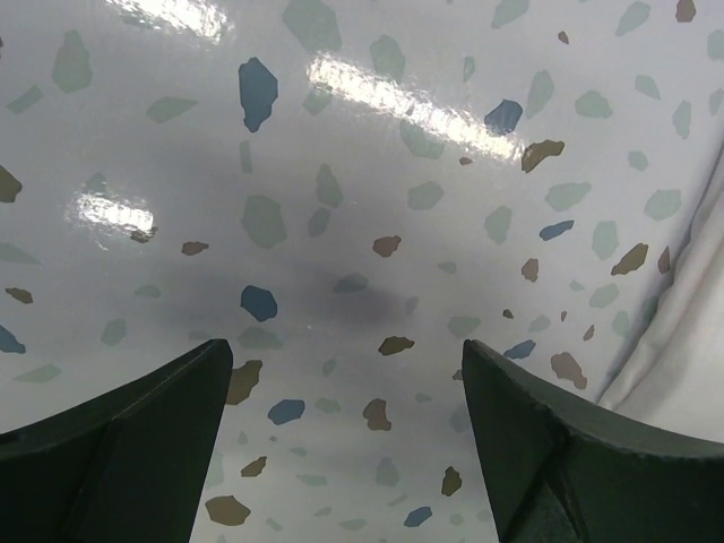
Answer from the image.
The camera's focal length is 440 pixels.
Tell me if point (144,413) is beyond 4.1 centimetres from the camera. yes
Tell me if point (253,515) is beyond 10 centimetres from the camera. yes
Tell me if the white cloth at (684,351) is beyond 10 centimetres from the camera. yes
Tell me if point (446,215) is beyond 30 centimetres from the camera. no
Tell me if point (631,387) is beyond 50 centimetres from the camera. no
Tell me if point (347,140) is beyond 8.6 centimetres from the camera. yes
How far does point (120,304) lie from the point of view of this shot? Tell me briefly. Maybe 15.4 centimetres.
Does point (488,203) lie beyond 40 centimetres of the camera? no
